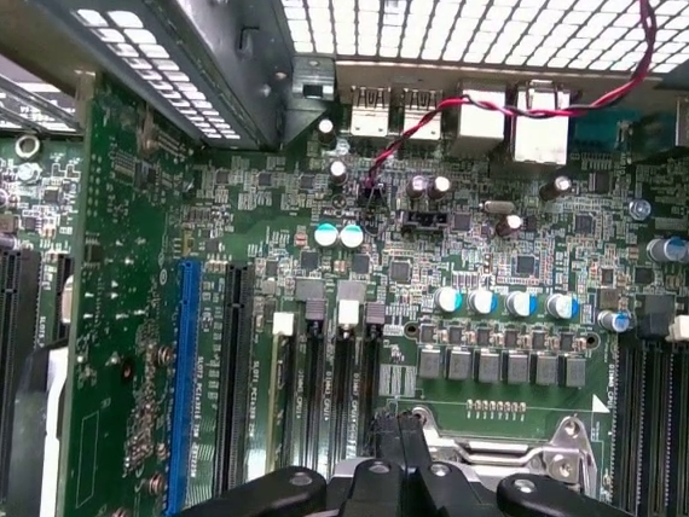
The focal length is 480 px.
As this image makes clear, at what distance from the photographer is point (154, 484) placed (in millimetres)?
150

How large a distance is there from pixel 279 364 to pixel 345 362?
0.030m

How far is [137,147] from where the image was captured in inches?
5.03

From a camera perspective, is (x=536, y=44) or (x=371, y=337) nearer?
(x=536, y=44)

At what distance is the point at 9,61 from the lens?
110 mm

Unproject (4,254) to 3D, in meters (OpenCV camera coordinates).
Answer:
(-0.120, -0.002, 0.169)

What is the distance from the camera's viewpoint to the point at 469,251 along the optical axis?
175 mm

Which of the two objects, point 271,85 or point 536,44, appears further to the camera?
point 271,85

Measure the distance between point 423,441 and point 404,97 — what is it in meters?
0.111

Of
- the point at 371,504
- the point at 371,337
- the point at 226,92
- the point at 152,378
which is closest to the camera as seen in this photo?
the point at 371,504

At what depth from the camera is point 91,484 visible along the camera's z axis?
11.5 cm

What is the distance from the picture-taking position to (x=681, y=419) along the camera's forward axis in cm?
16.8

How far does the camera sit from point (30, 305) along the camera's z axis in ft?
0.578

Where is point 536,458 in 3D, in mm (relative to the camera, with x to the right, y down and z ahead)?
(68, 71, 169)

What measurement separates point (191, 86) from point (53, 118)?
7.1cm

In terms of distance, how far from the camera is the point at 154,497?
0.154 m

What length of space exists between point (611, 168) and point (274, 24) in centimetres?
13.0

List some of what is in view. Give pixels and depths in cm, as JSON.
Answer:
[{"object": "cpu cover", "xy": [499, 454], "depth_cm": 16.8}]
